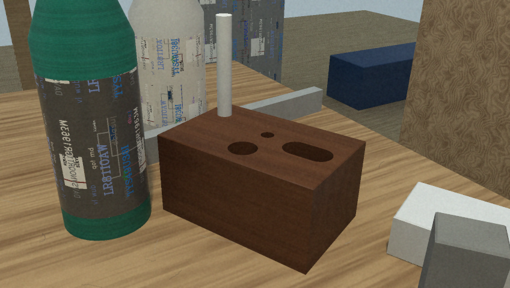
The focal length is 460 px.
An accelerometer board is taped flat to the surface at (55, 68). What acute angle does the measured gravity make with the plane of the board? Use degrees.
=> 0°
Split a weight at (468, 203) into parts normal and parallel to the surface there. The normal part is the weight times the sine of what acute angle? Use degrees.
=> 90°
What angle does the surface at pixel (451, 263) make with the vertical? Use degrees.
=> 0°
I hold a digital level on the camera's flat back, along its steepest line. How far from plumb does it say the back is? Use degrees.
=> 26°
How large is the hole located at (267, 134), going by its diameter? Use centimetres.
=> 0.8cm
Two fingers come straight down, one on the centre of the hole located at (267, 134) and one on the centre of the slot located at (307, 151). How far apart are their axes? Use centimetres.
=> 2.9cm
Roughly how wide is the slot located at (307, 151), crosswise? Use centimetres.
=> 1.6cm
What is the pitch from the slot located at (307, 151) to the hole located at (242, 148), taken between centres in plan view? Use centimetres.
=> 3.5cm
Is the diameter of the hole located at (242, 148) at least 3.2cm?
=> No
